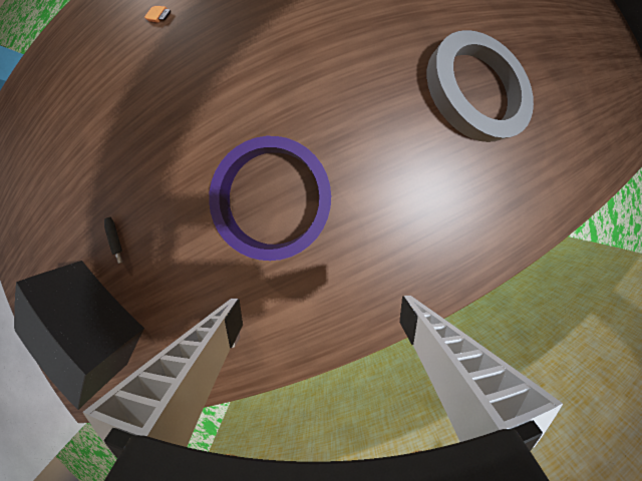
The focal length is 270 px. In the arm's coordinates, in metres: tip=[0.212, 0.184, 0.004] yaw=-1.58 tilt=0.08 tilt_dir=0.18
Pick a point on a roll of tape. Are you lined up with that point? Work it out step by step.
Roll of tape: at (224, 190)
Spot straight below the gripper: (321, 267)
Gap right in the picture ≈ -0.076 m
Gap up in the picture ≈ 0.065 m
Picture right, in the arm's axes = (cos(yaw), sin(yaw)) = (cos(-1.58), sin(-1.58)) = (-0.009, -1.000)
Picture up, in the arm's axes = (-sin(yaw), cos(yaw)) = (1.000, -0.009)
Move = gap right · picture right + gap up · picture up = -0.076 · (-0.009, -1.000) + 0.065 · (1.000, -0.009) = (0.066, 0.075) m
Target = tip + move = (0.212, 0.184) + (0.066, 0.075) = (0.278, 0.259) m
Distance to move = √(0.066² + 0.075²) = 0.100 m
Lined up (within 0.02 m)? 0.100 ≥ 0.02, so no
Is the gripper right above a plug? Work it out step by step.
Plug: at (112, 238)
Spot straight below the gripper: (321, 267)
Gap right in the picture ≈ -0.205 m
Gap up in the picture ≈ 0.029 m
Picture right, in the arm's axes = (cos(yaw), sin(yaw)) = (cos(-1.58), sin(-1.58)) = (-0.009, -1.000)
Picture up, in the arm's axes = (-sin(yaw), cos(yaw)) = (1.000, -0.009)
Move = gap right · picture right + gap up · picture up = -0.205 · (-0.009, -1.000) + 0.029 · (1.000, -0.009) = (0.031, 0.205) m
Target = tip + move = (0.212, 0.184) + (0.031, 0.205) = (0.243, 0.389) m
Distance to move = √(0.031² + 0.205²) = 0.207 m
Lined up (within 0.02 m)? 0.207 ≥ 0.02, so no
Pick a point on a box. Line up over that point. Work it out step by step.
Box: at (74, 330)
Spot straight below the gripper: (321, 267)
Gap right in the picture ≈ -0.221 m
Gap up in the picture ≈ -0.043 m
Picture right, in the arm's axes = (cos(yaw), sin(yaw)) = (cos(-1.58), sin(-1.58)) = (-0.009, -1.000)
Picture up, in the arm's axes = (-sin(yaw), cos(yaw)) = (1.000, -0.009)
Move = gap right · picture right + gap up · picture up = -0.221 · (-0.009, -1.000) + (-0.043) · (1.000, -0.009) = (-0.041, 0.221) m
Target = tip + move = (0.212, 0.184) + (-0.041, 0.221) = (0.171, 0.405) m
Distance to move = √((-0.041)² + 0.221²) = 0.225 m
Lined up already (within 0.02 m)? 0.225 ≥ 0.02, so no
